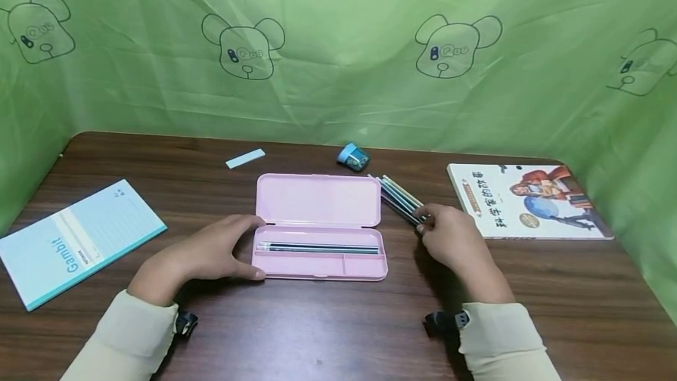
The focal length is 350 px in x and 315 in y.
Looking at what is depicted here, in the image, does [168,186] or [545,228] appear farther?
[545,228]

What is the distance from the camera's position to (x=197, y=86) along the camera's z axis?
56.1 cm

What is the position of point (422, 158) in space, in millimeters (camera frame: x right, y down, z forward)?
(162, -73, 724)

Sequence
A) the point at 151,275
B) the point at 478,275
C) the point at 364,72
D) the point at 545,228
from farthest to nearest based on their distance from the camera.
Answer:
the point at 545,228 > the point at 364,72 > the point at 478,275 > the point at 151,275

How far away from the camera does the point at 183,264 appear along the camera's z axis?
1.277ft

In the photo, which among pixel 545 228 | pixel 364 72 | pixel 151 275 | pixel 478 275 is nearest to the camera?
pixel 151 275

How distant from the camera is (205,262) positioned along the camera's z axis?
411mm

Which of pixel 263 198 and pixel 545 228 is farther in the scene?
pixel 545 228

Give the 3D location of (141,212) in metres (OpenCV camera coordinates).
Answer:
(-0.324, 0.041, 0.542)

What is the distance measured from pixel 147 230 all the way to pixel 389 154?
18.49 inches

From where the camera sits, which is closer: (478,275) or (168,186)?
(478,275)

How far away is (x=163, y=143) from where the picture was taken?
659mm

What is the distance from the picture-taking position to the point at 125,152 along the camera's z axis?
62.5 centimetres

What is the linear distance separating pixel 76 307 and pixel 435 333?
1.595 ft

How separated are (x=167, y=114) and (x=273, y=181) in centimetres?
26.5

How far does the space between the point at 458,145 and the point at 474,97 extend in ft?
0.401

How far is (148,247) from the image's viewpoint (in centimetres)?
51.7

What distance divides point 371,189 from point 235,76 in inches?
11.92

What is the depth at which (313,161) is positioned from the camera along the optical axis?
68.3cm

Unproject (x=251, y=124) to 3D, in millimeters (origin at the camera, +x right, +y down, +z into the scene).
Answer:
(-165, -137, 640)

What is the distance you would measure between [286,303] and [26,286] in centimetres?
36.2

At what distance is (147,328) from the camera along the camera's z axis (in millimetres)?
353

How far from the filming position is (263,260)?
522 millimetres
